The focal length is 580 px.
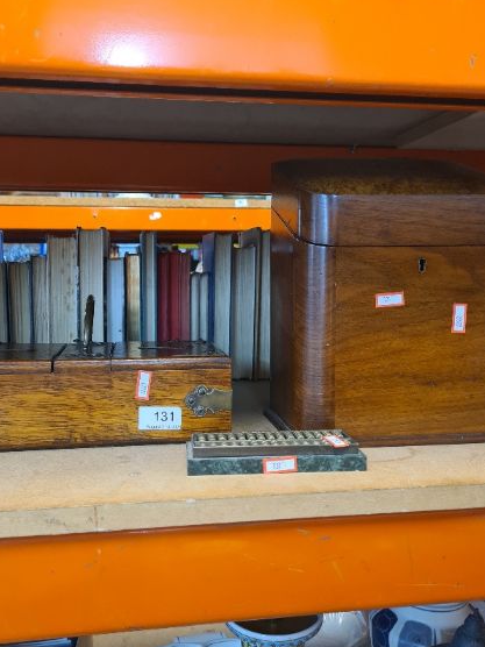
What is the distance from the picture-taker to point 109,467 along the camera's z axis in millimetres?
537

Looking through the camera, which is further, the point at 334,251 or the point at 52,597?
the point at 334,251

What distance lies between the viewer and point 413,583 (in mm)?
514

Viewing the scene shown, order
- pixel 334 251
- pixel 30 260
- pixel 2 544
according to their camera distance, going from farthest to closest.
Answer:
pixel 30 260
pixel 334 251
pixel 2 544

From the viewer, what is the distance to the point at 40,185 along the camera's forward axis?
1078 millimetres

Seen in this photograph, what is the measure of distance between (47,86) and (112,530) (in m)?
0.42

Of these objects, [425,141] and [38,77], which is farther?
[425,141]

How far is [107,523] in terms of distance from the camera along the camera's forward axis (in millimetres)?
459

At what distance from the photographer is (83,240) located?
80 centimetres

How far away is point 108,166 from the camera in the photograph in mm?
1104

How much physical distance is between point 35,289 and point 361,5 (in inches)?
21.9

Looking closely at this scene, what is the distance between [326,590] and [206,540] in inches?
4.5

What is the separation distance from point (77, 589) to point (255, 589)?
0.49 ft

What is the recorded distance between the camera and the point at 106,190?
1.11 m

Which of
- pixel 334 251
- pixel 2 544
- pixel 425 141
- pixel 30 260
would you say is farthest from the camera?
pixel 425 141

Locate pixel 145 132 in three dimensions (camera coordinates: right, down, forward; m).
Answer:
(-0.18, -0.36, 1.10)

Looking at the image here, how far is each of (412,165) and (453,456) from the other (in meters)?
0.35

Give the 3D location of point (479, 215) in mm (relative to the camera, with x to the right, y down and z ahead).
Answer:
(241, -109, 601)

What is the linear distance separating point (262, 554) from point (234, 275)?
1.62 ft

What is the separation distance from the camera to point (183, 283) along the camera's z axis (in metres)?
0.86

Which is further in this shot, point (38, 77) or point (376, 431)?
point (376, 431)

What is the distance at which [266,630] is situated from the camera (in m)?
0.66

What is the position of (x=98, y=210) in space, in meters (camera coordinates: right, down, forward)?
(-0.52, -0.41, 2.09)
